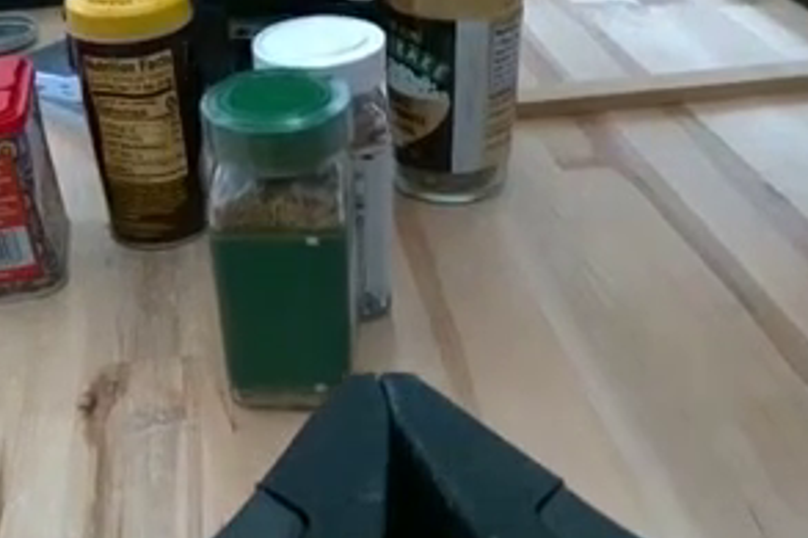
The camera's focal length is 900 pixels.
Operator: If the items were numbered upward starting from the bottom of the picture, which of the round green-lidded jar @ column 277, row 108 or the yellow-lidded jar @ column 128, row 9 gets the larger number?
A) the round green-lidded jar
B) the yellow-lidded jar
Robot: B) the yellow-lidded jar
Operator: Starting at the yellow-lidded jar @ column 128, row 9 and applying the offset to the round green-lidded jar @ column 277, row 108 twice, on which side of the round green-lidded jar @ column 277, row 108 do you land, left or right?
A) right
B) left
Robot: A) right
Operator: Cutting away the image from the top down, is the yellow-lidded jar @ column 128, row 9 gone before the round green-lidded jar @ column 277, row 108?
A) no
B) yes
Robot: B) yes
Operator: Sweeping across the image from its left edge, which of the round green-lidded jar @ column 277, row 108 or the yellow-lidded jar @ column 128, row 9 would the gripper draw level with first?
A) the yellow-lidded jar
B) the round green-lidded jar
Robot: A) the yellow-lidded jar
